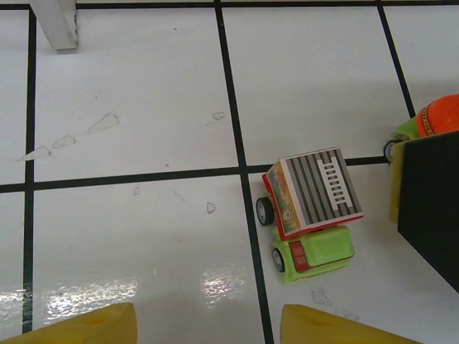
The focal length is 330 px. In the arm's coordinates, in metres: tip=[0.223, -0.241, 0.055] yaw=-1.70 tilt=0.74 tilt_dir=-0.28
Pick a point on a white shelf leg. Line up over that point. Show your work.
White shelf leg: at (54, 14)
Going straight down, the gripper lands at: (191, 310)
Error right in the image ≈ -0.065 m
Error up in the image ≈ 0.126 m
Image right, in the arm's axes = (cos(yaw), sin(yaw)) = (cos(-1.70), sin(-1.70)) = (-0.129, -0.992)
Image up, in the arm's axes = (-sin(yaw), cos(yaw)) = (0.992, -0.129)
Move = error right * image right + error up * image up = -0.065 * (-0.129, -0.992) + 0.126 * (0.992, -0.129) = (0.133, 0.048) m
New position = tip + move = (0.223, -0.241) + (0.133, 0.048) = (0.356, -0.193) m
Length of the move = sqrt(0.133^2 + 0.048^2) = 0.141 m
Lined up to begin with (within 0.02 m)? 0.141 >= 0.02, so no
